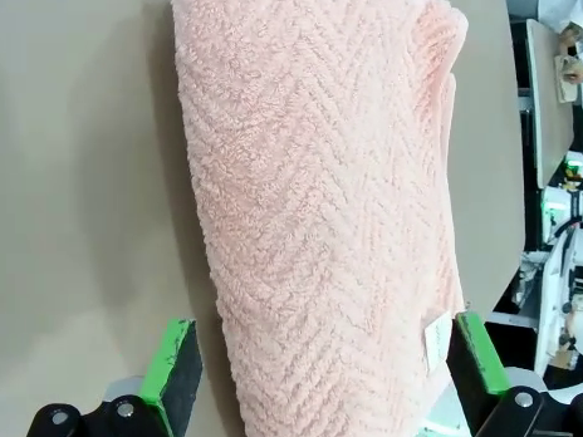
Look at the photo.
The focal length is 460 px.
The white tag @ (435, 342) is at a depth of 10.8 in.
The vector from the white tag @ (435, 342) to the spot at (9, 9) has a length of 11.3 in.
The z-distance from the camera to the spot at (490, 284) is 22.7 in.
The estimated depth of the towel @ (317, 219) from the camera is 7.1 in.
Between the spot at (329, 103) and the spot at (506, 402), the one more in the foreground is the spot at (506, 402).
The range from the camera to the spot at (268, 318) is 7.0 in.
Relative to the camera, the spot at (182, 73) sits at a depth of 6.2 in.
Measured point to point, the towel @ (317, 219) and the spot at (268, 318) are 1.7 in apart.
